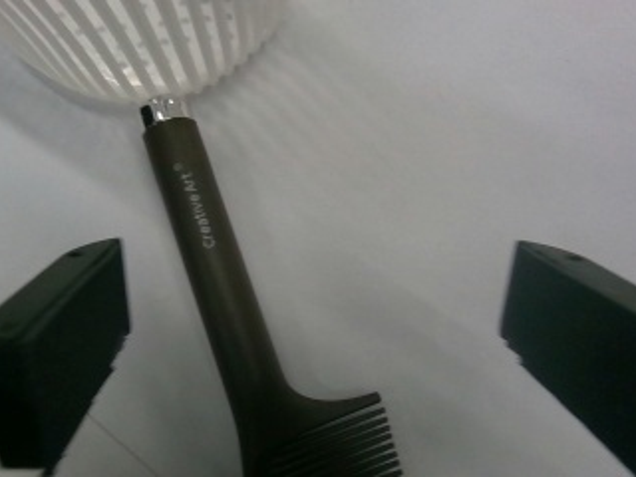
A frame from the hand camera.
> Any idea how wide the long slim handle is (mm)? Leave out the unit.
17
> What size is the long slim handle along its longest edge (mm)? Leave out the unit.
92
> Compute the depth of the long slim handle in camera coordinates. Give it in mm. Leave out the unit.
133
